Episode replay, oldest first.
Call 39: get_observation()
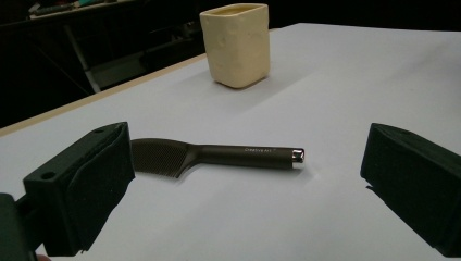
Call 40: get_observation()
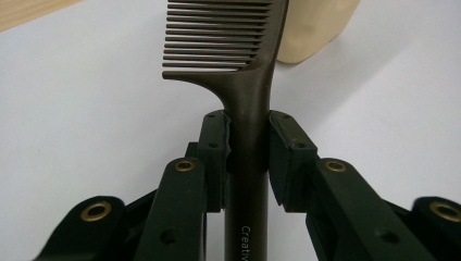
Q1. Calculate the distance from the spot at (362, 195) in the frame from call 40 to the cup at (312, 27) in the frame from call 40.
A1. 13.5cm

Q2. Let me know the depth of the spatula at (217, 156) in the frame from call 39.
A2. 23.0cm

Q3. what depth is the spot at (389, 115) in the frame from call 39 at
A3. 26.7cm

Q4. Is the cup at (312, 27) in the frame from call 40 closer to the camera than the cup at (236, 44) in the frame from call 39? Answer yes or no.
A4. Yes

